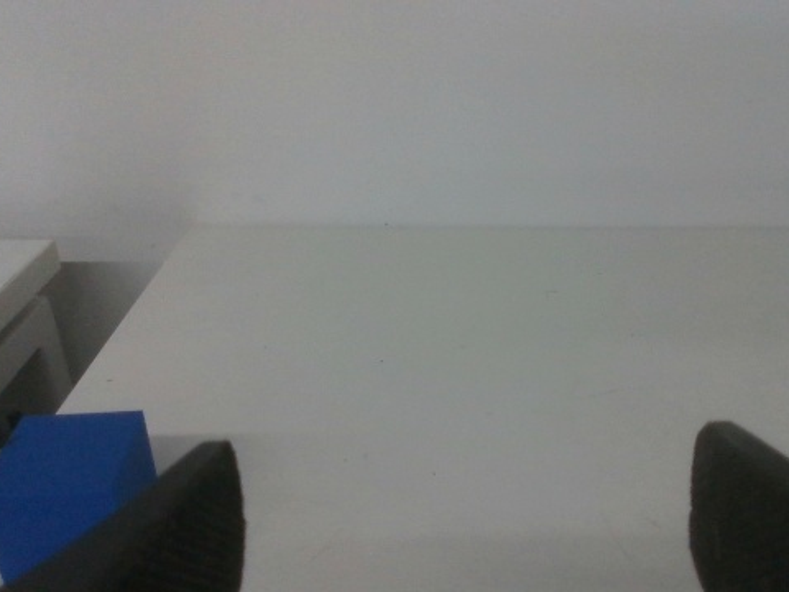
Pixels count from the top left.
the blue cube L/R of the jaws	left
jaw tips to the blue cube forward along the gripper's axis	157 millimeters
